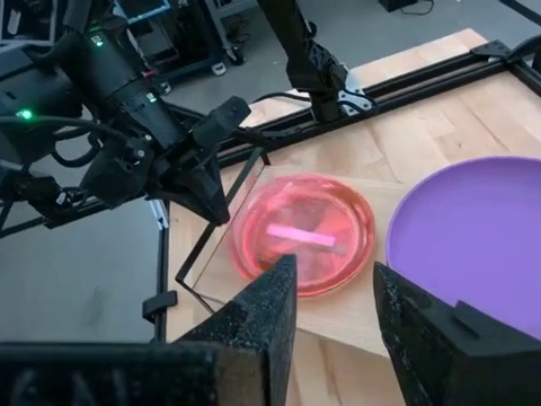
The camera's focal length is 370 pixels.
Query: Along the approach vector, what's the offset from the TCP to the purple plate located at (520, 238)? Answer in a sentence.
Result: Moving straight along its axis, the tool tip reaches the level of the purple plate located at (520, 238) after 183 mm.
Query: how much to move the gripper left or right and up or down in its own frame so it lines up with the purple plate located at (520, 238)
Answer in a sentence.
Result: The in-plane displacement from the gripper axis to the purple plate located at (520, 238) amounts to 181 mm to the right and 79 mm down.
